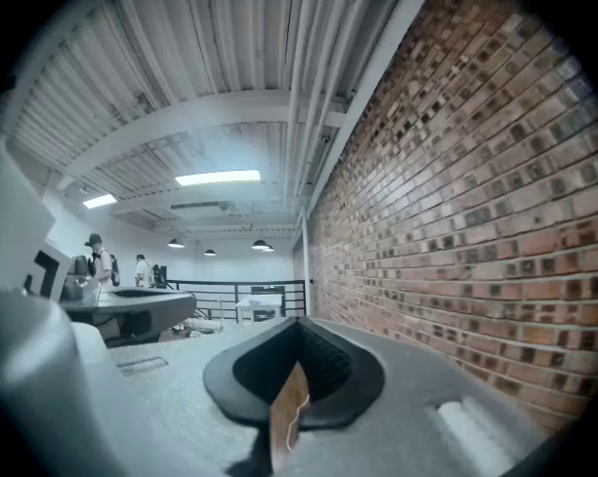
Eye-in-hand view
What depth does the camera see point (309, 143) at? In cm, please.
Point (309, 143) sits about 160.3cm away.

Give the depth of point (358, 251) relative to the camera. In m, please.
About 1.202m from the camera.

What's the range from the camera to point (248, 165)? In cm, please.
Around 243.7cm.

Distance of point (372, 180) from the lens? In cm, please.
96.4cm from the camera.

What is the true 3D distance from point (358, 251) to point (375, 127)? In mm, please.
The distance is about 966mm.

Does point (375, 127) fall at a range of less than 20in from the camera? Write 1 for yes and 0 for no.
0

